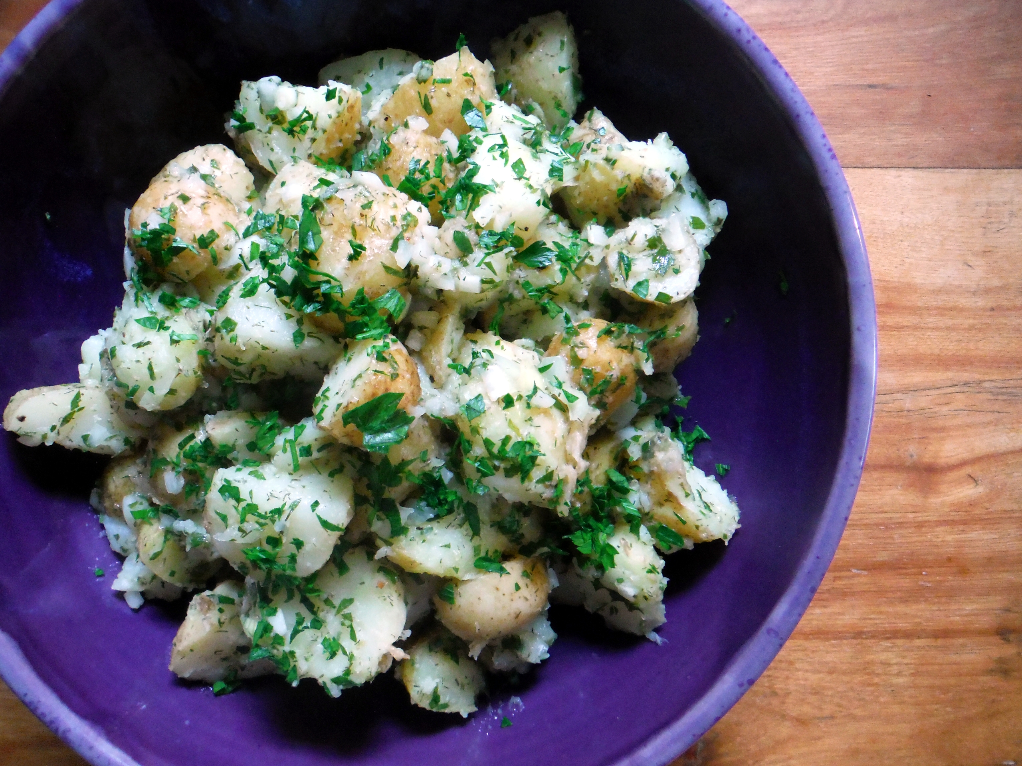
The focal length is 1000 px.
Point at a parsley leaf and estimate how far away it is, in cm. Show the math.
Location: (380, 422)
Edge pixels: (343, 424), (414, 418)
Size in pixels = √((414 − 343)² + (424 − 418)²) = 71 px
Actual size ≈ 1.7 cm
Depth = focal length × actual size ÷ size in pixels = 1000 × 1.7 ÷ 71 = 23.9 cm
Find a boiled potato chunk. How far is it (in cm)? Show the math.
Location: (520, 421)
Edge pixels: (477, 333), (563, 509)
Size in pixels = √((563 − 477)² + (509 − 333)²) = 196 px
Actual size ≈ 5.2 cm
Depth = focal length × actual size ÷ size in pixels = 1000 × 5.2 ÷ 196 = 26.5 cm
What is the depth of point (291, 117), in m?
0.29
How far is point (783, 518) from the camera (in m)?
0.28
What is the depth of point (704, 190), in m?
0.32
